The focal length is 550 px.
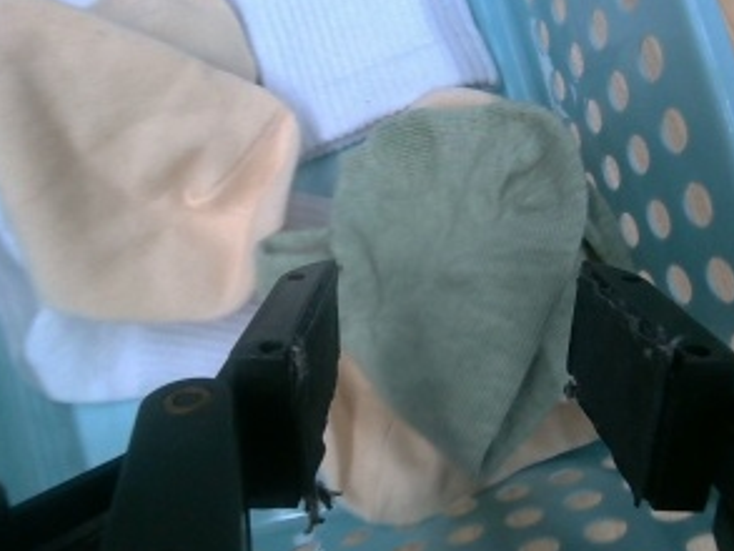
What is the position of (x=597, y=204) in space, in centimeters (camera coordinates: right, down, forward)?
(6.0, -1.9, 13.8)

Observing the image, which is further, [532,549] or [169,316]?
[169,316]

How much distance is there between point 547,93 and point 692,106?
0.067 metres

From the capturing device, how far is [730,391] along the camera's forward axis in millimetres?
67

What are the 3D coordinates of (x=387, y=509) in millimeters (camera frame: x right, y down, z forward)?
(5, 61, 141)

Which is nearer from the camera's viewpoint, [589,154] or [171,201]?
[589,154]

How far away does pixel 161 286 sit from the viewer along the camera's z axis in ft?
0.522

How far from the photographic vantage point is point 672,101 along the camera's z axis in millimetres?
101

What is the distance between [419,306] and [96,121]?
0.101 m

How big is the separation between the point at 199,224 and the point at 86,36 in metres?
0.056

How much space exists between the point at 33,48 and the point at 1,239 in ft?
0.209

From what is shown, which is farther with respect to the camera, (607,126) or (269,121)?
(269,121)

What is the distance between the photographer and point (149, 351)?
171mm

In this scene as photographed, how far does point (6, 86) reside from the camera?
5.57 inches

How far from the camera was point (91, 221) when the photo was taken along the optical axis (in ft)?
0.510

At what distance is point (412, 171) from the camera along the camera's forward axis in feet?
0.448

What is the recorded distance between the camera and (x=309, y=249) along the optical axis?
0.135m
